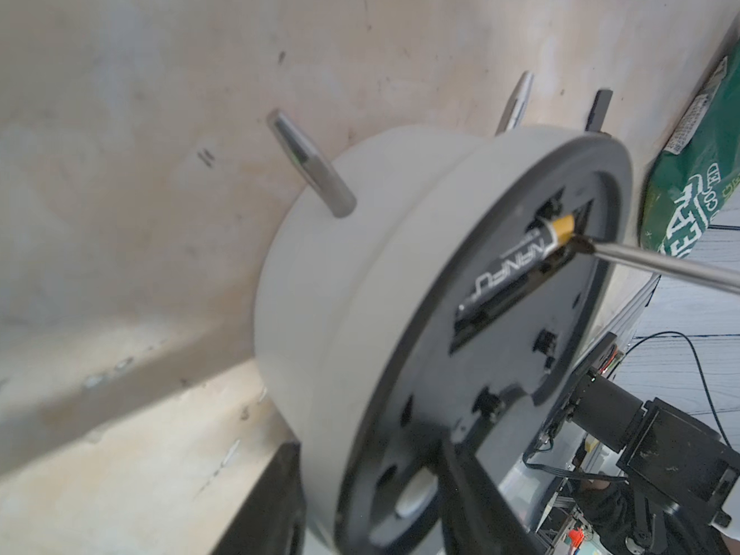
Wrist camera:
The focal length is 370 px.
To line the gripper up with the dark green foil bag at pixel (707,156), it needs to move 11 inches to the right.
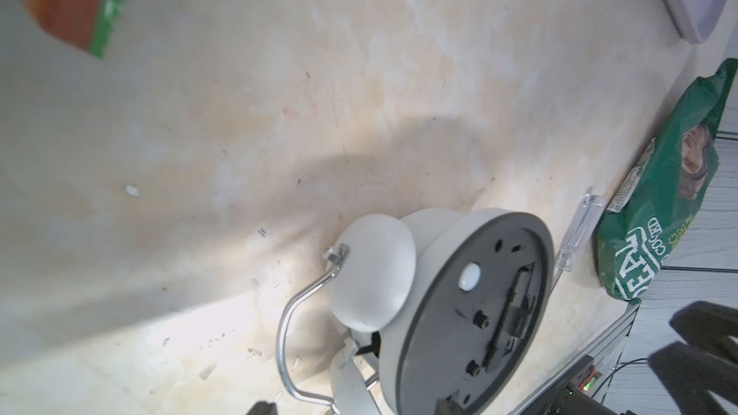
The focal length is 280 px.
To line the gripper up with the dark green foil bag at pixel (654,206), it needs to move 13 inches to the right.
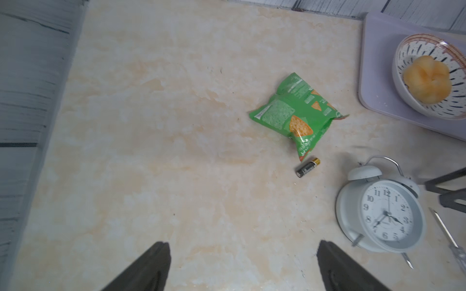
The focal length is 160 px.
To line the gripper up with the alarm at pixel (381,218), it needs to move 9 inches to the right.
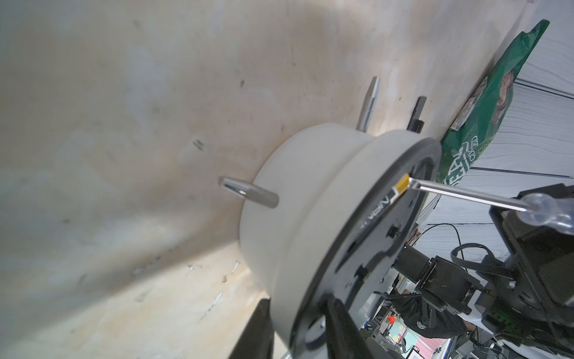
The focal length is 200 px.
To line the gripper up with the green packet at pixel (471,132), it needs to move 11 inches to the right.
